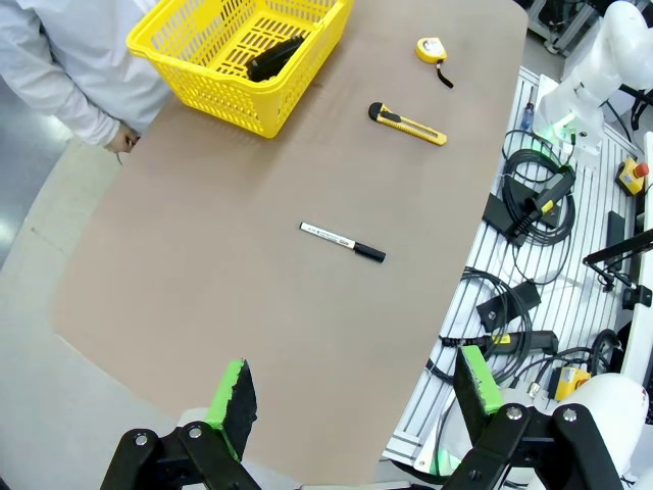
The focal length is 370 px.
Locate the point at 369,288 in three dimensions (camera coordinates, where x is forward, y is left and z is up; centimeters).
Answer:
(54.9, -6.6, -5.8)

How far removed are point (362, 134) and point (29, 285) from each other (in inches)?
65.45

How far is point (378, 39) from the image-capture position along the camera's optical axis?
2.182 ft

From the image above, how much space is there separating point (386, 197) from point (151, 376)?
46.3 centimetres

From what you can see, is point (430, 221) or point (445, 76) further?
point (445, 76)

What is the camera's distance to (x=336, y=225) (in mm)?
567

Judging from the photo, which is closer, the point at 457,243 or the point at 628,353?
the point at 457,243

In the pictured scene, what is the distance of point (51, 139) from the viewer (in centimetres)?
152.4

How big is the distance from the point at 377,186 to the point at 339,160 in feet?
0.24

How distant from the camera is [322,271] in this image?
550mm

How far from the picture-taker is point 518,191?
2.475 feet

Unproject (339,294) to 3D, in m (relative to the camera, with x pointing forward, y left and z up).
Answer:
(0.544, -0.020, -0.066)

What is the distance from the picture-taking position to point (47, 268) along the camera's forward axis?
135.8 cm

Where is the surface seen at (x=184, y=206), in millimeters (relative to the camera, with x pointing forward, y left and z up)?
(559, 225, 68)

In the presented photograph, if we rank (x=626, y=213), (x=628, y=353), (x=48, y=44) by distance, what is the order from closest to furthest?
(x=48, y=44) → (x=628, y=353) → (x=626, y=213)

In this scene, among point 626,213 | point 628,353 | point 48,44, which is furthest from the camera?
point 626,213

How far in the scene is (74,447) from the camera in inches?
46.26

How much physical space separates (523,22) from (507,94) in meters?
0.30

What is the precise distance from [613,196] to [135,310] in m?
1.14

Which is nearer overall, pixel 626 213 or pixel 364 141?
pixel 364 141

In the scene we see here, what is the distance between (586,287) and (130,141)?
45.47 inches

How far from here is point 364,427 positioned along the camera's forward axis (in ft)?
1.64

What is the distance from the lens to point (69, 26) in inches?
17.71
